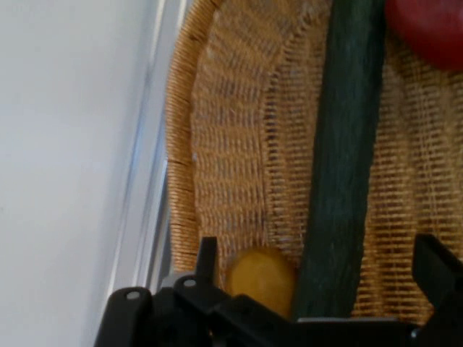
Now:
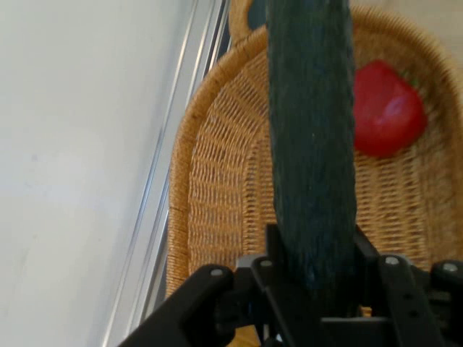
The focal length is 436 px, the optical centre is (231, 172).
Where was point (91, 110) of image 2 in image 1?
[57, 43]
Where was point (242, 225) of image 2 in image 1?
[264, 176]
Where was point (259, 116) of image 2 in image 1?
[277, 34]
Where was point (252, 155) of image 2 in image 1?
[271, 85]
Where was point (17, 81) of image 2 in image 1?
out of view
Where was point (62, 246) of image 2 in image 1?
[38, 217]
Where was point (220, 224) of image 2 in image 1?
[234, 177]
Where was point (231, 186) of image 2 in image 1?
[246, 128]
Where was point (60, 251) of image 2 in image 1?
[36, 224]
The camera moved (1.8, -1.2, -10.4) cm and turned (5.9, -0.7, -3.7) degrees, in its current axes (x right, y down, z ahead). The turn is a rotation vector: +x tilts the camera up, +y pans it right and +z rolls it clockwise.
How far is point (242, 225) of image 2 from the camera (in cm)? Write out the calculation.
Same point in image 1: (264, 176)
Lens distortion: small
With the camera's turn undone = (264, 176) rotated by (-5.9, 0.7, 3.7) degrees = (268, 223)
Disparity in x = 268 - 242 = 26 px
Pixels from centre = 268 - 231 = 37 px
Depth = (focal length · move right - pixels from centre · move ahead) / disparity = (436 · 1.8 - 37 · (-10.4)) / 26 = (784.8 - (-384.8)) / 26 = 1169.6 / 26 = 45.0 cm
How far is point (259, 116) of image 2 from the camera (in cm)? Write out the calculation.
Same point in image 1: (277, 34)
Lens distortion: small
With the camera's turn undone = (277, 34) rotated by (-5.9, 0.7, 3.7) degrees = (288, 85)
Disparity in y = 85 - 116 = -31 px
Pixels from centre = 85 - 172 = -87 px
Depth = (focal length · move down - pixels from centre · move ahead) / disparity = (436 · (-1.2) - (-87) · (-10.4)) / (-31) = (-523.2 - 904.8) / (-31) = -1428 / (-31) = 46.1 cm
